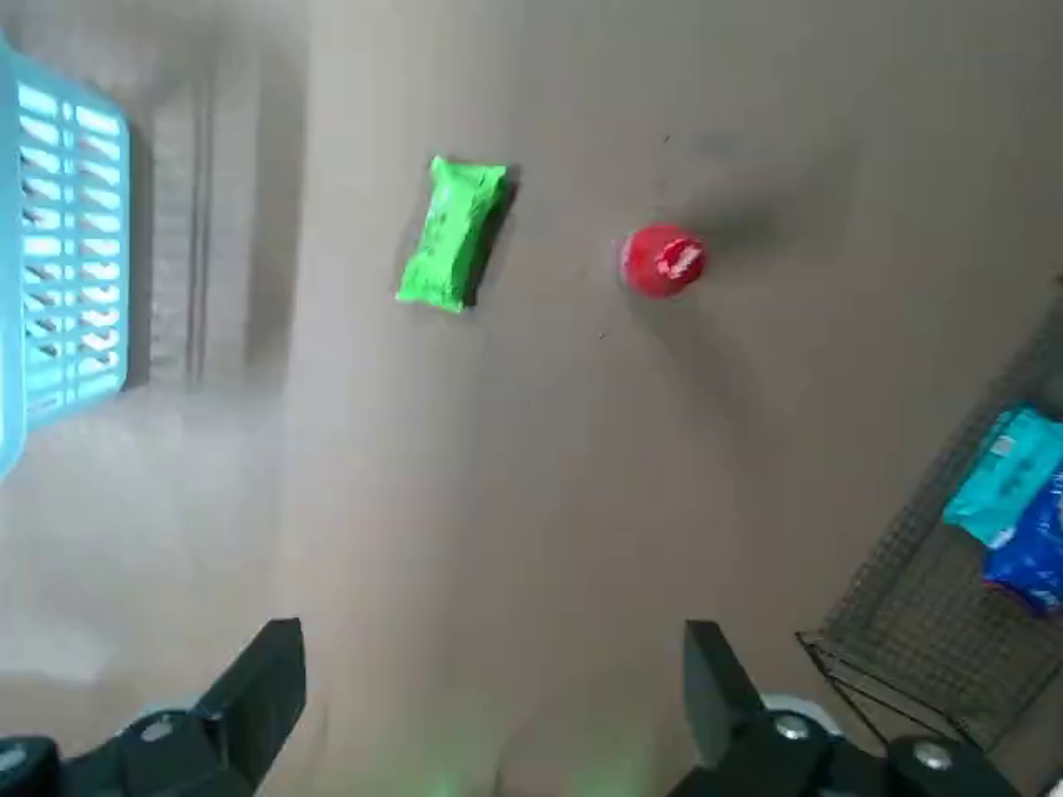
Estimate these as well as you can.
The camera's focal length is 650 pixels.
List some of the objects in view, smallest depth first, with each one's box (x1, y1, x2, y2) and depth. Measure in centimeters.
red soda can: [621, 224, 709, 297], 38.7 cm
light blue plastic basket: [0, 38, 130, 477], 45.5 cm
green snack packet: [397, 156, 507, 312], 52.5 cm
teal snack packet: [943, 408, 1063, 548], 54.3 cm
black wire mesh basket: [797, 302, 1063, 751], 61.7 cm

